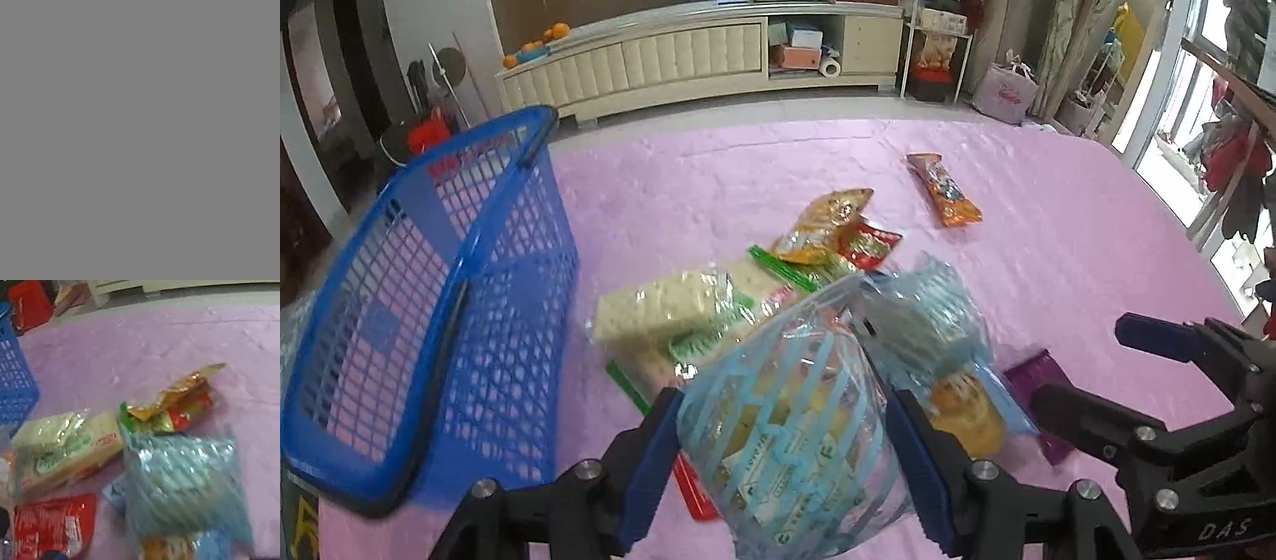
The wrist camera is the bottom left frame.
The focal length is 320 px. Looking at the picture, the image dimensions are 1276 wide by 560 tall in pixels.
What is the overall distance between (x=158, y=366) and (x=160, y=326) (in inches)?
4.07

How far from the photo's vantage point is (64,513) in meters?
0.25

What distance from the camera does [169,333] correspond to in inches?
16.96

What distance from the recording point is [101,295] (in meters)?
1.72

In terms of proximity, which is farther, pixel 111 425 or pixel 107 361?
pixel 107 361

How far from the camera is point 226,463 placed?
0.627 ft

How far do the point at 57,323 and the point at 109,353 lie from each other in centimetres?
153.5

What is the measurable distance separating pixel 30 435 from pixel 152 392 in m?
0.14

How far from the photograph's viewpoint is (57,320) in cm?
187.5

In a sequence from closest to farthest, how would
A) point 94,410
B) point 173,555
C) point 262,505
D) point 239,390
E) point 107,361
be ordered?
point 173,555 < point 262,505 < point 239,390 < point 94,410 < point 107,361

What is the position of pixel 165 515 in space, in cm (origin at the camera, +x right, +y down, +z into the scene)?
(1.5, 5.7, 18.5)

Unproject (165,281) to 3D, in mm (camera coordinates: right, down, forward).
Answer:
(100, -709, 1511)

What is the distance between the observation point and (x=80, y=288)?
2.02m

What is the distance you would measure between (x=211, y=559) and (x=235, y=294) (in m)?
1.43

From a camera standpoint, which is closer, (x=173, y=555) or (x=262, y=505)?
(x=173, y=555)

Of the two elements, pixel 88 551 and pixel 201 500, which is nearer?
pixel 201 500

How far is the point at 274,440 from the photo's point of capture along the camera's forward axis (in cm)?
25.2

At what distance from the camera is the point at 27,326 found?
1913 millimetres

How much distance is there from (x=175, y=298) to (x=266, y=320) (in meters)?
1.21

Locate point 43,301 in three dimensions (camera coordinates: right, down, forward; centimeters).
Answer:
(-63.9, -75.8, 187.3)

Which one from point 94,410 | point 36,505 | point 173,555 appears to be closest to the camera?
point 173,555

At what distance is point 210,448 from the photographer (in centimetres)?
19.8

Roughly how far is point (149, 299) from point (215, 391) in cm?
140.5
